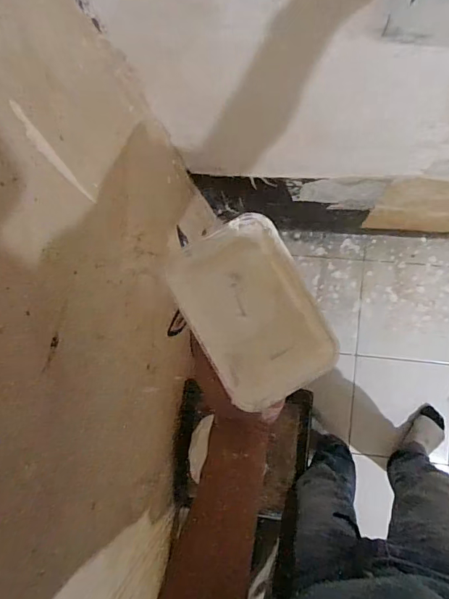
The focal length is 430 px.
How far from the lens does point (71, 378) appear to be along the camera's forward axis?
0.509 m

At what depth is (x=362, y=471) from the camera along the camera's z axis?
114.2 centimetres

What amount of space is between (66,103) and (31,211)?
0.133 m

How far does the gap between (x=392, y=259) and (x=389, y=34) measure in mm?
907

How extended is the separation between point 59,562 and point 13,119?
1.572 feet

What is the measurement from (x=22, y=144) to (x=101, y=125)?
0.530 ft

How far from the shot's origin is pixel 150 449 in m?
0.805

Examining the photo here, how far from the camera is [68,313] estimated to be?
1.604 ft

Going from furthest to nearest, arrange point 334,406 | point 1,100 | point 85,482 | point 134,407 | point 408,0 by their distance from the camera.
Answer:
point 334,406 → point 134,407 → point 85,482 → point 408,0 → point 1,100

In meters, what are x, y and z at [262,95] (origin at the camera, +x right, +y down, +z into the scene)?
(0.054, -0.285, 0.609)

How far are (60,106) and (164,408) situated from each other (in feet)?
1.831

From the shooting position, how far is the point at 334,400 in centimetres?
127.5

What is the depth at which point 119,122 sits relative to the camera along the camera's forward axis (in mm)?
576

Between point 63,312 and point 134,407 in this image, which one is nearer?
point 63,312

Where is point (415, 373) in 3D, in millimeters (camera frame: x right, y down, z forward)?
(586, 227, 1286)

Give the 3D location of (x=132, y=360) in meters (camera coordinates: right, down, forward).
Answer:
(-0.144, 0.097, 0.690)

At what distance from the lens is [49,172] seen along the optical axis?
435 mm

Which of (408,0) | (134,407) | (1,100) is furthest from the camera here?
(134,407)

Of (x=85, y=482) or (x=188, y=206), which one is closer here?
(x=85, y=482)

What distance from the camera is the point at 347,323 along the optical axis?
4.190 feet

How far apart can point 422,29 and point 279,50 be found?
0.496ft

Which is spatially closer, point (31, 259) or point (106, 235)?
point (31, 259)

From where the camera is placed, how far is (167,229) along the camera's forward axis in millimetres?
805
